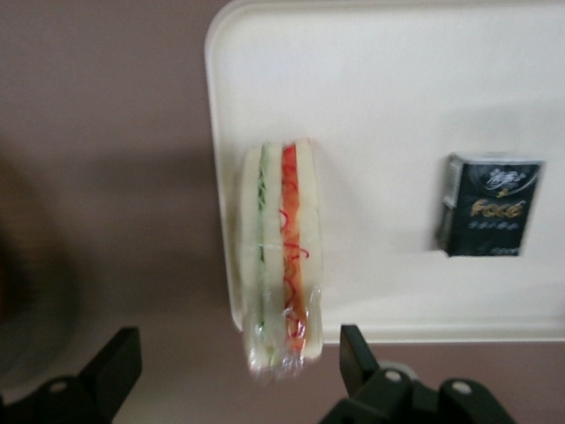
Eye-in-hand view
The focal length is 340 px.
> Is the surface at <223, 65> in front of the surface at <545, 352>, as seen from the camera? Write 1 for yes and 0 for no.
1
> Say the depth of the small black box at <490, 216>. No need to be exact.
About 24 cm.
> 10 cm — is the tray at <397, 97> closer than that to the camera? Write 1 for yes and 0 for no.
0
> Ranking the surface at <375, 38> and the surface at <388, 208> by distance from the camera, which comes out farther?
The surface at <388, 208>.
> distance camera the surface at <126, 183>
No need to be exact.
About 27 cm.
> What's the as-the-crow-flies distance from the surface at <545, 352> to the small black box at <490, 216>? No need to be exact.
About 18 cm.
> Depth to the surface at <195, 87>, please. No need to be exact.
About 24 cm.
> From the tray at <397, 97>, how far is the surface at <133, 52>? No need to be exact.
About 19 cm.
